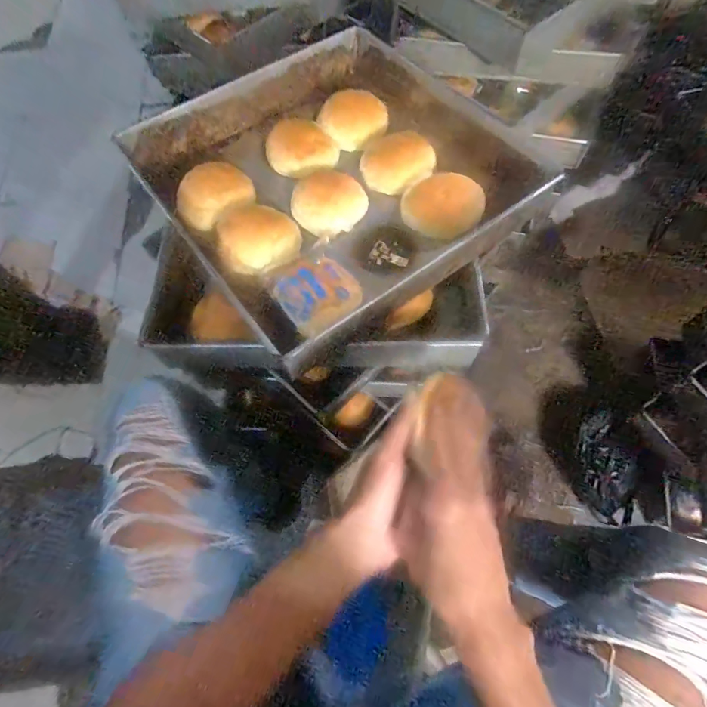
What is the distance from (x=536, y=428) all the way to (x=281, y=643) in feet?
2.588

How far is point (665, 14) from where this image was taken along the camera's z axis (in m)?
1.023

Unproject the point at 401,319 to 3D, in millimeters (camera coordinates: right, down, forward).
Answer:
(64, -45, 562)

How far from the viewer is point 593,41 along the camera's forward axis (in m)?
0.711

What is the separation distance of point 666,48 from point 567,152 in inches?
21.72

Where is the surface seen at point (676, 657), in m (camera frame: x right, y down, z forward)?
(0.268, 0.252, 0.351)

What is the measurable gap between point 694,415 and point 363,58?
83.4cm

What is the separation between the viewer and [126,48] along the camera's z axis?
67.49 inches

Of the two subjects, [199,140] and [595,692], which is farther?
[199,140]

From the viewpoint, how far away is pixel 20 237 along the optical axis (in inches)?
46.50

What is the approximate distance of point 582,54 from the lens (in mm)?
723

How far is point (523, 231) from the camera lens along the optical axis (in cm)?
105.2

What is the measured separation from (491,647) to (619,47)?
36.18 inches

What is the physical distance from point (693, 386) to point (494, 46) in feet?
2.299

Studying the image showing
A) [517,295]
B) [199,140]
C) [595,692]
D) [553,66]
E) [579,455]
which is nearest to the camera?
[595,692]

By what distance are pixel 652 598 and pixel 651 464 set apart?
545mm

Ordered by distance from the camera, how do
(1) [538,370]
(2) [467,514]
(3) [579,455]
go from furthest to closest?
(1) [538,370] → (3) [579,455] → (2) [467,514]

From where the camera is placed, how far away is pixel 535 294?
42.65 inches

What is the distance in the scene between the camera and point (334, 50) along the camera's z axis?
65.7 centimetres

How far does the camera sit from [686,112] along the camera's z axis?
3.395 feet

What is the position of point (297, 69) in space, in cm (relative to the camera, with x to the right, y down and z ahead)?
(-8.5, -42.8, 63.7)

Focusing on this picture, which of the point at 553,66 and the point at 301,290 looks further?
the point at 553,66

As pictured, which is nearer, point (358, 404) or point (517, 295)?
point (358, 404)
